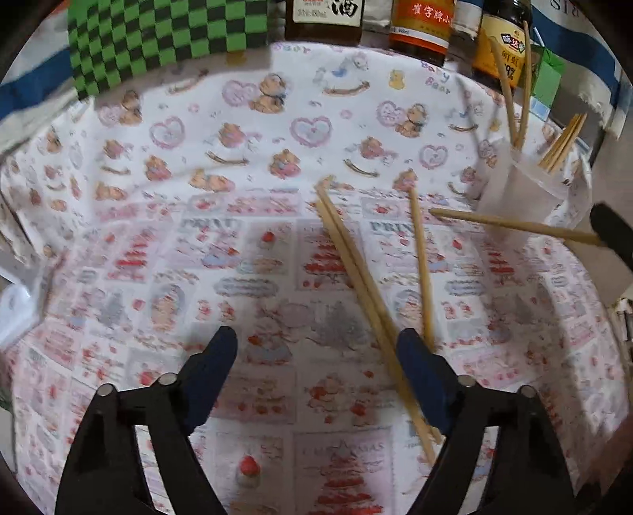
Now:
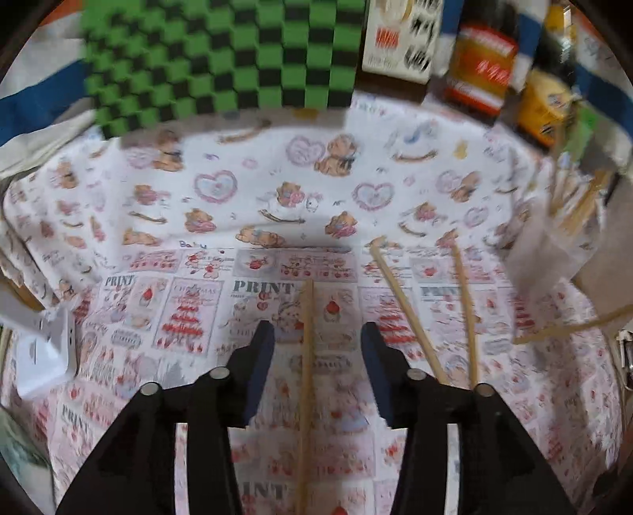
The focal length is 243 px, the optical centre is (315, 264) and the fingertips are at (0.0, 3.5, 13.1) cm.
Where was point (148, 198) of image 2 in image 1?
[115, 151]
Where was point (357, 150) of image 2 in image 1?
[287, 87]
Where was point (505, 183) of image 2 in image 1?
[459, 118]
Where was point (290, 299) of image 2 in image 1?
[229, 231]
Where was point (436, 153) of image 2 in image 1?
[369, 84]
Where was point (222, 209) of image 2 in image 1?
[174, 154]
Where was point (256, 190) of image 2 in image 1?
[201, 133]
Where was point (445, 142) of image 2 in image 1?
[377, 72]
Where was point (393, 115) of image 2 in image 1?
[317, 52]
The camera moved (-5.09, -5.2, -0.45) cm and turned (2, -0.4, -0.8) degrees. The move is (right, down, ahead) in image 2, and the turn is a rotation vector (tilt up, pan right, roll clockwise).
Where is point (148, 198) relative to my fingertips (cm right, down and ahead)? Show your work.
In image 1: (115, 151)
Lens distortion: too large to triangulate
Depth by eye ≈ 17.1 cm
Right of the camera ≈ -14.6 cm
Down from the camera ≈ -5.8 cm
From the fingertips = (right, down, depth) − fingertips = (-14.6, -5.8, 17.1) − (0.0, 3.5, 13.1) = (-14.6, -9.3, 4.0) cm
Between the fingers? no
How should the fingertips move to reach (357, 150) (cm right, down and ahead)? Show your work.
In image 1: (287, 87)
Lens distortion: too large to triangulate
Depth by eye ≈ 16.5 cm
Right of the camera ≈ 3.2 cm
Down from the camera ≈ -8.4 cm
From the fingertips = (right, down, depth) − fingertips = (3.2, -8.4, 16.5) − (0.0, 3.5, 13.1) = (3.2, -11.9, 3.4) cm
Between the fingers? no
